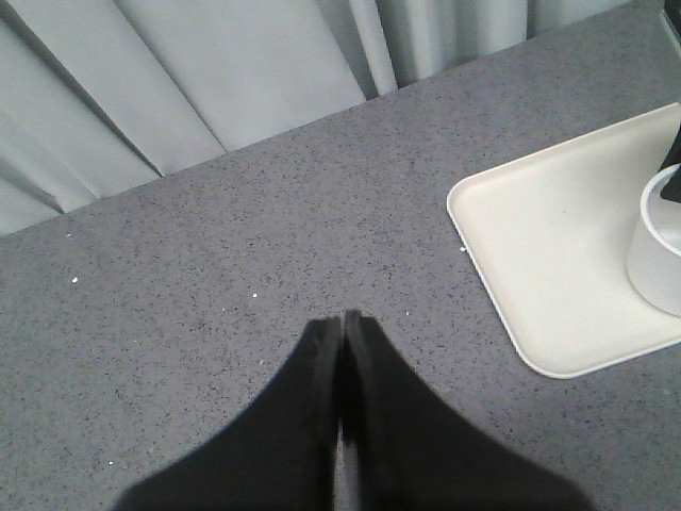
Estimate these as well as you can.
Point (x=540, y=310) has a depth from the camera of 44.3 cm.
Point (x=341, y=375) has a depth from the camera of 10.5 cm.
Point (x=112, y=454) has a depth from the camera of 47.1 cm.
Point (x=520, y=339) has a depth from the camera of 43.3 cm.
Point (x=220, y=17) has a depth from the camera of 54.3 cm.
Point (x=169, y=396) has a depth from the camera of 48.9 cm.
